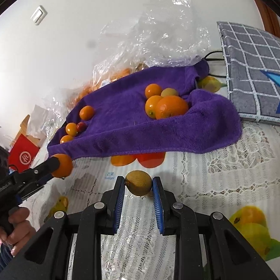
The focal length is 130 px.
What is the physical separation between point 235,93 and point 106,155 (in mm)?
203

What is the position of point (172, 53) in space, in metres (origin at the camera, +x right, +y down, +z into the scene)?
(0.073, -0.199, 0.251)

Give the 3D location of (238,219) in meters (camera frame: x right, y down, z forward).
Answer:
(0.082, 0.064, 0.071)

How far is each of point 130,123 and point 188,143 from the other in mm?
113

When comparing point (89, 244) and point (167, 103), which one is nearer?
point (89, 244)

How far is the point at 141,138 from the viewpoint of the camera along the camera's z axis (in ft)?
0.51

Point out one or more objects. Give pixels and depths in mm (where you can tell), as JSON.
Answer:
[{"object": "small yellow-brown fruit", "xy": [138, 183], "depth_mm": 115}, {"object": "lace tablecloth", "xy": [232, 163]}]

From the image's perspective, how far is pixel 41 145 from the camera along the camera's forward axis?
72.1cm

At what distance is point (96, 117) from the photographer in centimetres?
30.3

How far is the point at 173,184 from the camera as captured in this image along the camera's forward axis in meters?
0.12

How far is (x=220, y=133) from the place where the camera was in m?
0.12

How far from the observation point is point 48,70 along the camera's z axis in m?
0.50

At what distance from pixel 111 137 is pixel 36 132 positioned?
2.310 feet

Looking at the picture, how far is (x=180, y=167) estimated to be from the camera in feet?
0.44

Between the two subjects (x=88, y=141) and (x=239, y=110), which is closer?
(x=239, y=110)

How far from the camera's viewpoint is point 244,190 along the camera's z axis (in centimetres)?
8.3

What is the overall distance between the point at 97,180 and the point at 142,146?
0.08m

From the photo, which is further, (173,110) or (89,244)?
(173,110)
